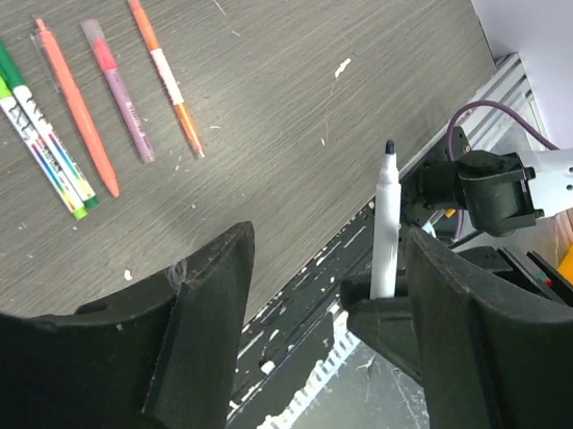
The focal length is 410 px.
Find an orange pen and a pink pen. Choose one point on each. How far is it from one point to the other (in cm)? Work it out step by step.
Orange pen: pixel (50, 47), depth ≈ 30.2 cm
Pink pen: pixel (92, 28), depth ≈ 31.7 cm
Offset across the image ≈ 3.0 cm
Depth offset = 31.7 - 30.2 = 1.5 cm
Total distance = √(offset across the image² + depth offset²) = √(3.0² + 1.5²) = 3.4 cm
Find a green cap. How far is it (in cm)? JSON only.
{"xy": [8, 70], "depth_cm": 28.6}
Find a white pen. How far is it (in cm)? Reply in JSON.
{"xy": [387, 199], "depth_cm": 14.6}
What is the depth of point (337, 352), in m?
0.47
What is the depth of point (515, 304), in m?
0.07
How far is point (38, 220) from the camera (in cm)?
30.5
